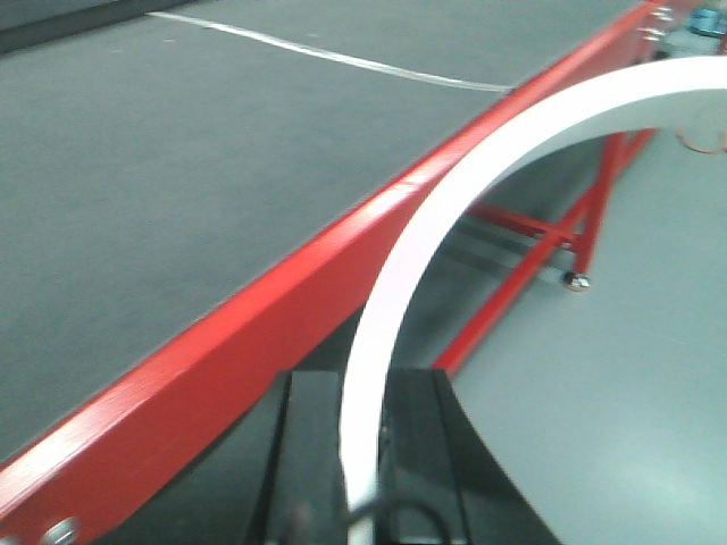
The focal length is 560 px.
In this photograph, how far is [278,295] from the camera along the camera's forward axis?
460mm

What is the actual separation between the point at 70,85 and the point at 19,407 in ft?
2.21

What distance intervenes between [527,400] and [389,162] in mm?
1477

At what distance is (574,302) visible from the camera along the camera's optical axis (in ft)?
6.83

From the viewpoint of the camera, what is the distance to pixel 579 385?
1.90m

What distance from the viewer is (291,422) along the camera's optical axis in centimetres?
9.5

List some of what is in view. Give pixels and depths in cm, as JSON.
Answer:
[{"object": "PVC pipe", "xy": [453, 217], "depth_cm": 11.7}]

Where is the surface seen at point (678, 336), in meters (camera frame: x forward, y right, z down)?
(2.043, 1.193, 0.326)

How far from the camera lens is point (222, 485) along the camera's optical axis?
0.261 ft

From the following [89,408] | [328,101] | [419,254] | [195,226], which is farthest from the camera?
[328,101]

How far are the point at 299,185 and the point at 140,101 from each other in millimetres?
367

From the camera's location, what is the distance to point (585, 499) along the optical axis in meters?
1.67

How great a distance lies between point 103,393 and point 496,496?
0.35 meters

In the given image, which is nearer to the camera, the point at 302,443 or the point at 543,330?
the point at 302,443

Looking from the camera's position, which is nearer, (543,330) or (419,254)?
(419,254)

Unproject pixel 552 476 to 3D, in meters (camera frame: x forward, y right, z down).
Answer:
(1.712, 0.617, 0.698)

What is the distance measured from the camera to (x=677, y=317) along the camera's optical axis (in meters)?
2.09

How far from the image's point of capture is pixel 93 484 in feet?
1.13
